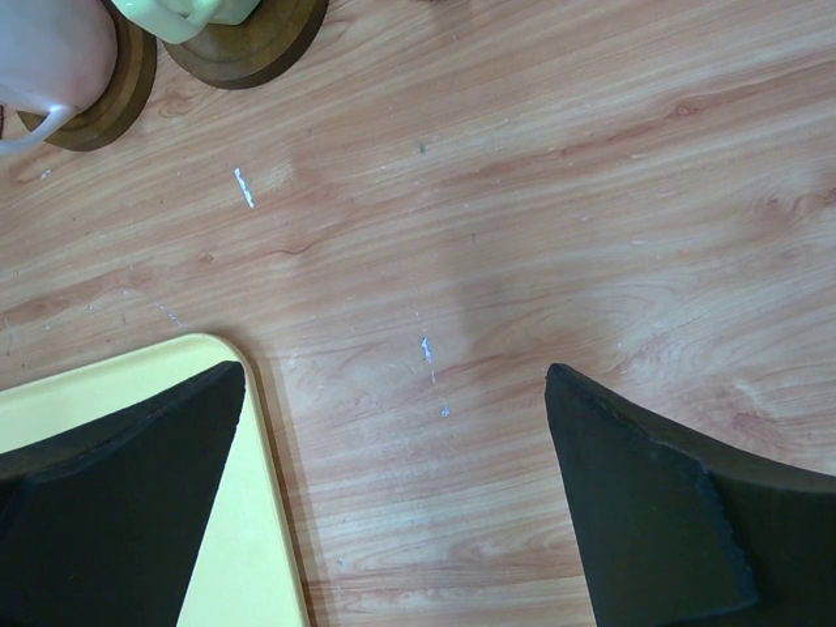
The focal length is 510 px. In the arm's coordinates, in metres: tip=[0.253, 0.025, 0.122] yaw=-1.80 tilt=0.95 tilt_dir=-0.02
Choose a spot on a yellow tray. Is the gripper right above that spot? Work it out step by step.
Yellow tray: at (244, 580)
Going straight down, the gripper lands at: (462, 359)
Error right in the picture ~ -0.126 m
Error up in the picture ~ -0.126 m
Picture right, in the arm's axes = (cos(yaw), sin(yaw)) = (cos(-1.80), sin(-1.80)) = (-0.227, -0.974)
Picture up, in the arm's axes = (-sin(yaw), cos(yaw)) = (0.974, -0.227)
Move = error right * picture right + error up * picture up = -0.126 * (-0.227, -0.974) + (-0.126) * (0.974, -0.227) = (-0.094, 0.151) m
Target = tip + move = (0.253, 0.025) + (-0.094, 0.151) = (0.159, 0.176) m
Length of the move = sqrt((-0.094)**2 + 0.151**2) = 0.178 m
Lined up (within 0.02 m)? 0.178 >= 0.02, so no
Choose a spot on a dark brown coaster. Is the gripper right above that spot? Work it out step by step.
Dark brown coaster: at (244, 55)
Going straight down, the gripper lands at: (462, 359)
Error right in the picture ~ -0.119 m
Error up in the picture ~ 0.169 m
Picture right, in the arm's axes = (cos(yaw), sin(yaw)) = (cos(-1.80), sin(-1.80)) = (-0.227, -0.974)
Picture up, in the arm's axes = (-sin(yaw), cos(yaw)) = (0.974, -0.227)
Move = error right * picture right + error up * picture up = -0.119 * (-0.227, -0.974) + 0.169 * (0.974, -0.227) = (0.192, 0.078) m
Target = tip + move = (0.253, 0.025) + (0.192, 0.078) = (0.445, 0.103) m
Length of the move = sqrt(0.192**2 + 0.078**2) = 0.207 m
Lined up (within 0.02 m)? 0.207 >= 0.02, so no
